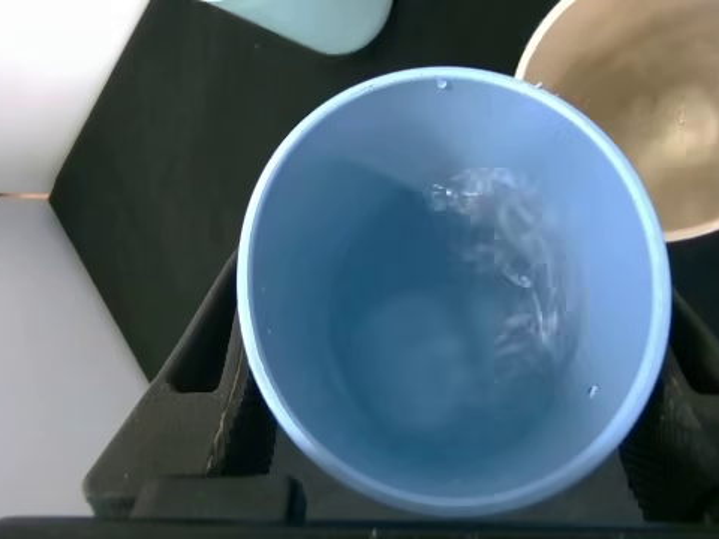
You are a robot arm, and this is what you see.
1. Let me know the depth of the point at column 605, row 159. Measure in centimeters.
7.8 centimeters
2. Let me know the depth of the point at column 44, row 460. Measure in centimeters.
36.3 centimeters
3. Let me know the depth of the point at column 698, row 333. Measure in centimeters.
8.2 centimeters
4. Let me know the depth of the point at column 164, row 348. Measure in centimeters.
41.8 centimeters
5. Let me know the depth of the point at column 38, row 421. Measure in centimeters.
37.7 centimeters
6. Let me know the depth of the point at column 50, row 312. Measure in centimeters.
43.6 centimeters
